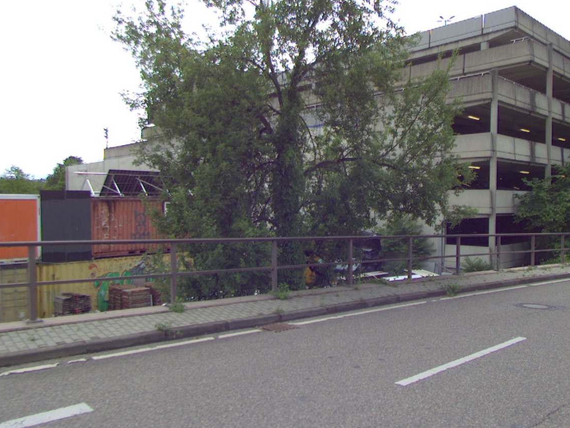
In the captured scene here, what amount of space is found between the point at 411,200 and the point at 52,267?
15838mm

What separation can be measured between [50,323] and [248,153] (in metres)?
13.8

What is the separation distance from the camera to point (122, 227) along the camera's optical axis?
925 inches

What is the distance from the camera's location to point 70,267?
21.9 metres

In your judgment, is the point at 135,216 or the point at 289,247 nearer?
the point at 289,247

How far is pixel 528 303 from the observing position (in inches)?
370

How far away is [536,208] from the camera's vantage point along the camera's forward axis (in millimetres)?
26532

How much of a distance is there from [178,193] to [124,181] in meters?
16.9

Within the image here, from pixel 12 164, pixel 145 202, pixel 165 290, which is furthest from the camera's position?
pixel 12 164

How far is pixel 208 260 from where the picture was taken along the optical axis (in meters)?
9.52

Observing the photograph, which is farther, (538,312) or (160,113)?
(160,113)

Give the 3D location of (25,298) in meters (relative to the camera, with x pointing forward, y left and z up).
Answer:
(20.77, 10.72, -3.36)

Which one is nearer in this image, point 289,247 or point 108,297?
point 289,247

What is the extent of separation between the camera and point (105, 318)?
1994cm

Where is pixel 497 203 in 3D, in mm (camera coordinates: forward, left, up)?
(25537, -10876, 529)

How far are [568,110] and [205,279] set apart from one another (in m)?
30.3

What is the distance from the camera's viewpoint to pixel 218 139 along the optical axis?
10099mm

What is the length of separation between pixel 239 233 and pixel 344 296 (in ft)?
7.96

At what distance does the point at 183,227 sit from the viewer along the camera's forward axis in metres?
10.2

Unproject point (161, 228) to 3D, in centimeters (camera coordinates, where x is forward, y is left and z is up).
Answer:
(1075, 265, -30)

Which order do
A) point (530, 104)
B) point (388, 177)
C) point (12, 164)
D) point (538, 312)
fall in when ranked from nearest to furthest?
point (538, 312) < point (388, 177) < point (530, 104) < point (12, 164)

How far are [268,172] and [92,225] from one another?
46.9 feet

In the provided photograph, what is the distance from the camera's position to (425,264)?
27966mm
